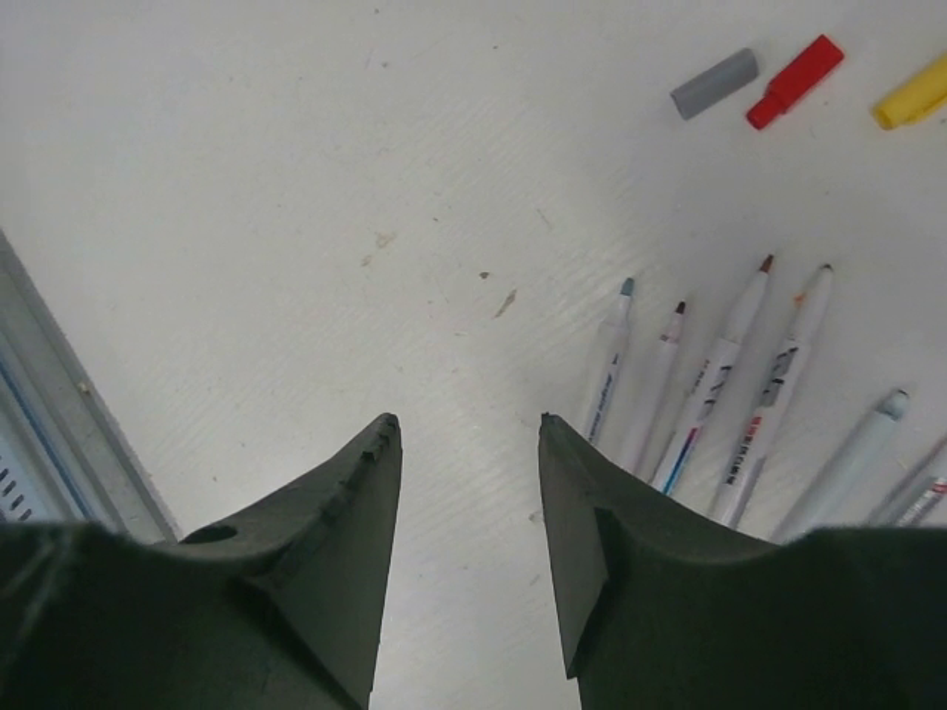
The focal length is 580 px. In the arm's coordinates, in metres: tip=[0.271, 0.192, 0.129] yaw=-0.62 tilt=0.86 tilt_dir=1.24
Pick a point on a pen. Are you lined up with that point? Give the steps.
Pen: pixel (745, 469)
Where the gripper would land if lowered straight down: (552, 383)
Gap right in the image ≈ 0.079 m
Gap up in the image ≈ -0.030 m
Image right, in the arm's axes = (cos(yaw), sin(yaw)) = (cos(-0.62), sin(-0.62)) = (0.814, -0.581)
Image up, in the arm's axes = (-sin(yaw), cos(yaw)) = (0.581, 0.814)
Move = gap right × image right + gap up × image up = 0.079 × (0.814, -0.581) + (-0.030) × (0.581, 0.814) = (0.047, -0.070) m
Goal = tip + move = (0.271, 0.192) + (0.047, -0.070) = (0.318, 0.122) m
Distance to move = √(0.047² + (-0.070)²) = 0.084 m
Lined up (within 0.02 m)? 0.084 ≥ 0.02, so no
